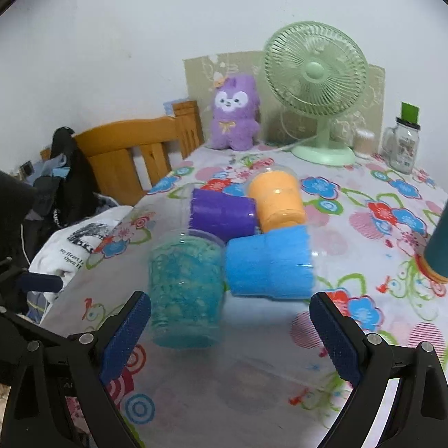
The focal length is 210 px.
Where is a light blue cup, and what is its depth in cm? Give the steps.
Location: (186, 263)
Edges: (148, 288), (224, 289)
Size in pixels = √((224 − 148)² + (289 − 288)²) = 76 px
Actual size ≈ 5.9 cm
Depth = focal length × actual size ÷ size in pixels = 210 × 5.9 ÷ 76 = 16.3 cm
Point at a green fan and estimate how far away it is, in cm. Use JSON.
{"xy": [316, 69], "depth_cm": 27.1}
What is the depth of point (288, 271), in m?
0.154
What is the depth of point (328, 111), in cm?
33.8
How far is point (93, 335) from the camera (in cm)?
6.8
